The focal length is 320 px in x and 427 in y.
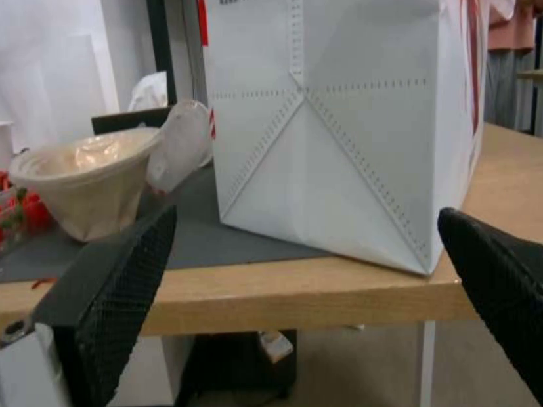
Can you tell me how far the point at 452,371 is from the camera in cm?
110.5

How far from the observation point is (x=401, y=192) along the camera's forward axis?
19.3 cm

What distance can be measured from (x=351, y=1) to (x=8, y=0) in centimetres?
99.2

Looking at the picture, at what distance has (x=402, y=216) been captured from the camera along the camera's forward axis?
0.196m

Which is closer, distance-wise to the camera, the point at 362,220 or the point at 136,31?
the point at 362,220

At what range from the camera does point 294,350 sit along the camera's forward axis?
1.175m

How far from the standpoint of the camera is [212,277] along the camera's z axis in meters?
0.227

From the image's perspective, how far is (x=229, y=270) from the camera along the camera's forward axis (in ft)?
0.756

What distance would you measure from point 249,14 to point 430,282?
19.0 cm

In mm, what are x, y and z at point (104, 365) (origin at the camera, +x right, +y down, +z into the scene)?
(-38, 28, 73)

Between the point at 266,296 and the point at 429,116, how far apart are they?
12.5 cm

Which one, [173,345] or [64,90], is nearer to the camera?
[64,90]

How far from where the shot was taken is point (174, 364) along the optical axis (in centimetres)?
109.7

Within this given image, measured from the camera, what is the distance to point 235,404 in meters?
1.116

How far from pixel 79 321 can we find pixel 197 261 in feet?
0.606

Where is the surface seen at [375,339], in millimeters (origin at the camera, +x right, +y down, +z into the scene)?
(426, 418, 1296)

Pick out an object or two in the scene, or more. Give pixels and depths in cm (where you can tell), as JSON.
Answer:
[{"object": "dark mat", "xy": [225, 241], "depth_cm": 27.2}, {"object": "beige bowl", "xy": [91, 180], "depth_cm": 26.7}, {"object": "table", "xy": [540, 180]}, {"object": "food delivery bag", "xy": [330, 127], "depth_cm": 21.9}]
